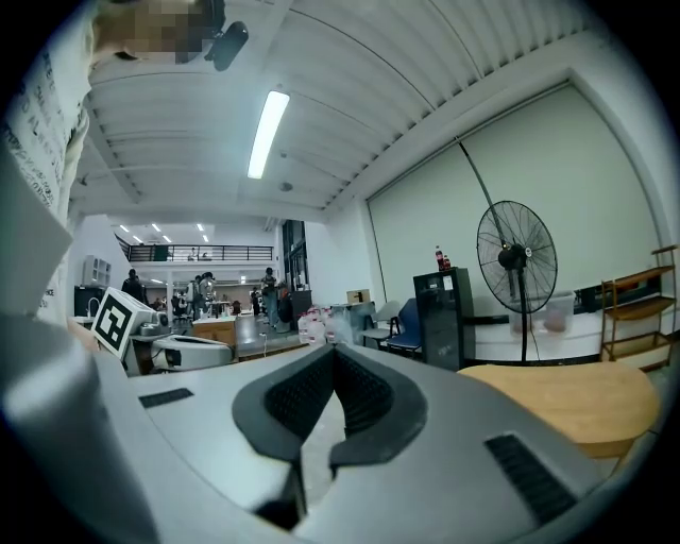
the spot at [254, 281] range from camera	17.8 ft
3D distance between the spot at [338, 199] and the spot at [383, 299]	6.9 ft
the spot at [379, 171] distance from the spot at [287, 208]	6.3 ft
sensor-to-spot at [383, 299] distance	8.3 ft
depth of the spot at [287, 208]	10.1 ft
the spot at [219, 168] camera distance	5.9 ft
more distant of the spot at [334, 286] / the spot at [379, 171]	The spot at [334, 286]
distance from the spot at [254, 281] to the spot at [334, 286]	11.6 ft
